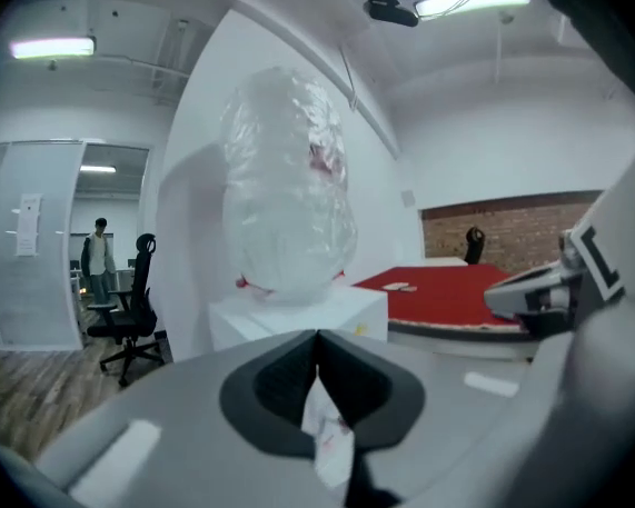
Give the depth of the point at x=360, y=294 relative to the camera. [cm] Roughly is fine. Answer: About 32 cm.
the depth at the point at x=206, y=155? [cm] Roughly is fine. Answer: About 34 cm.
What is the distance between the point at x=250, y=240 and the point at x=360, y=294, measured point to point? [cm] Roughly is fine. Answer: About 22 cm.
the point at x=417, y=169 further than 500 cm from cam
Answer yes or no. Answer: No.
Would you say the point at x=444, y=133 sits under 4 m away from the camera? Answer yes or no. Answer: Yes.
